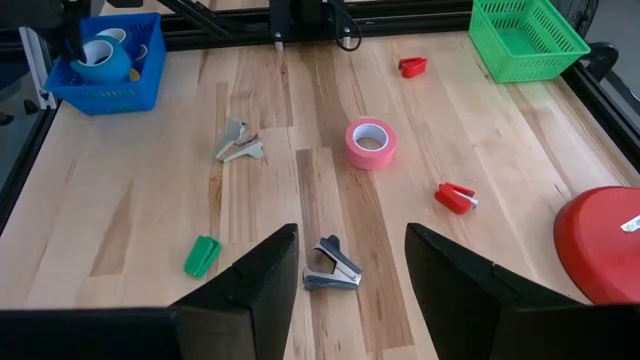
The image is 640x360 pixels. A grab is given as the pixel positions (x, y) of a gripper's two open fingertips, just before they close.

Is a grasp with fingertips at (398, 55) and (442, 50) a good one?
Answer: No

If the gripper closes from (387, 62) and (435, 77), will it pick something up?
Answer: Yes

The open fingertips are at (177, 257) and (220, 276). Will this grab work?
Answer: Yes

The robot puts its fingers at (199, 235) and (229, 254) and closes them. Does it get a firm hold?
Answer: Yes

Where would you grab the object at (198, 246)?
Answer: [[188, 249], [219, 267]]

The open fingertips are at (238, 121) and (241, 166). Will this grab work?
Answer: Yes

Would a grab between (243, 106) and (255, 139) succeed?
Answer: No

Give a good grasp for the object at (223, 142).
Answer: [[209, 171], [254, 124]]

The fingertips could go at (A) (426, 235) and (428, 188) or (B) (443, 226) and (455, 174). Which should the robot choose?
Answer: B

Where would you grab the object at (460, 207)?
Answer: [[419, 190], [490, 212]]

